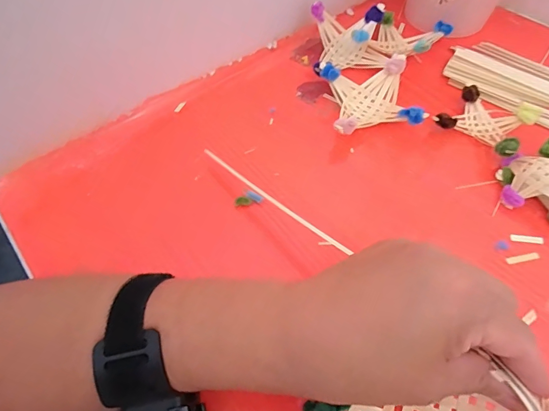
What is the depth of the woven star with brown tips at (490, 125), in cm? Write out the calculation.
Endpoints: (432, 118), (541, 110)
Physical span ≈ 10.0 cm
Span in pixels = √((541 - 432)² + (118 - 110)²) = 109 px
Focal length ≈ 390 px
Depth = focal length × physical span / span in pixels = 390 × 10.0 / 109 = 35.8 cm
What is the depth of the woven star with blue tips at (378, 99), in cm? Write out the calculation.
Endpoints: (333, 126), (427, 113)
Physical span ≈ 9.2 cm
Span in pixels = √((427 - 333)² + (126 - 113)²) = 95 px
Depth = focal length × physical span / span in pixels = 390 × 9.2 / 95 = 37.8 cm
